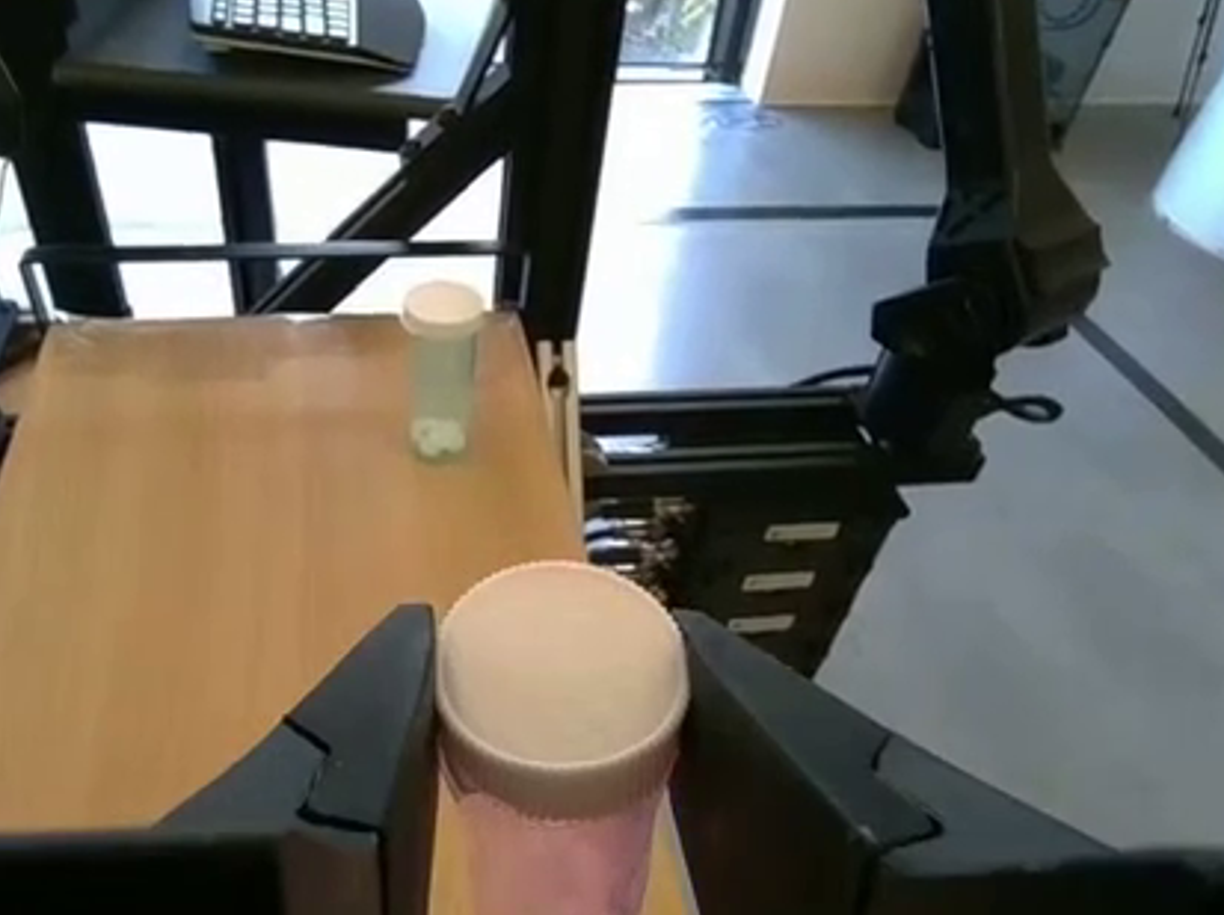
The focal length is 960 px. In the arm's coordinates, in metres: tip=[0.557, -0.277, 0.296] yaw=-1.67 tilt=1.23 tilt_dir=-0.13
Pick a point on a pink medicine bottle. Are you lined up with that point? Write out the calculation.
Pink medicine bottle: pixel (555, 756)
Going straight down, the gripper lands at: (565, 665)
Error right in the picture ≈ -0.003 m
Error up in the picture ≈ -0.016 m
Picture right, in the arm's axes = (cos(yaw), sin(yaw)) = (cos(-1.67), sin(-1.67)) = (-0.099, -0.995)
Picture up, in the arm's axes = (-sin(yaw), cos(yaw)) = (0.995, -0.099)
Move = error right · picture right + error up · picture up = -0.003 · (-0.099, -0.995) + (-0.016) · (0.995, -0.099) = (-0.016, 0.005) m
Goal = tip + move = (0.557, -0.277) + (-0.016, 0.005) = (0.541, -0.272) m
Length of the move = √((-0.016)² + 0.005²) = 0.017 m
Lined up (within 0.02 m)? 0.017 < 0.02, so yes
